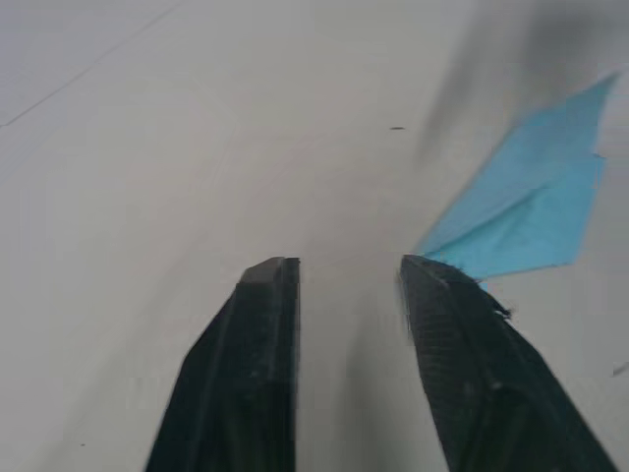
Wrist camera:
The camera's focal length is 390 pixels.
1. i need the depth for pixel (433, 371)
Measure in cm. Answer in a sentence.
The distance between the lens and pixel (433, 371) is 7.7 cm.
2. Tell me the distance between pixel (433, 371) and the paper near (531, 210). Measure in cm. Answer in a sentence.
Pixel (433, 371) and the paper near (531, 210) sit about 14.2 cm from each other.
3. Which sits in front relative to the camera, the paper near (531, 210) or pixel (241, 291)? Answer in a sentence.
In this photo, of the paper near (531, 210) and pixel (241, 291), the one closer to the camera is pixel (241, 291).
